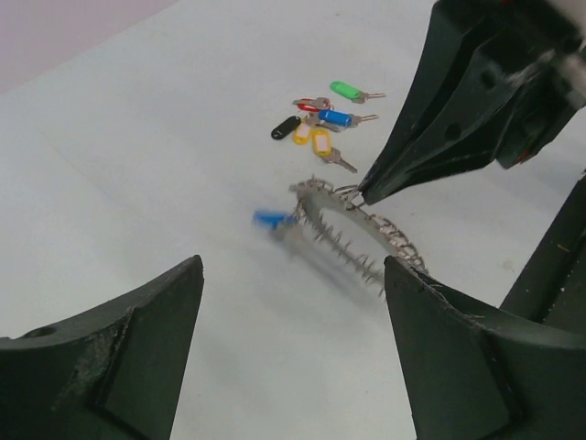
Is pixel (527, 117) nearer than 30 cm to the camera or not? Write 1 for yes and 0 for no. 1
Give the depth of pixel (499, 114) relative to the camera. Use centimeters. The depth is 17.3 cm.
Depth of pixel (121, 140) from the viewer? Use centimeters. It's roughly 48.3 cm from the lens.
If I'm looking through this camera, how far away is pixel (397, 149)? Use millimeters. Somewhere near 203 mm.
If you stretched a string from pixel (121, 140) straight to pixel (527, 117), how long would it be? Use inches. It's about 18.6 in.
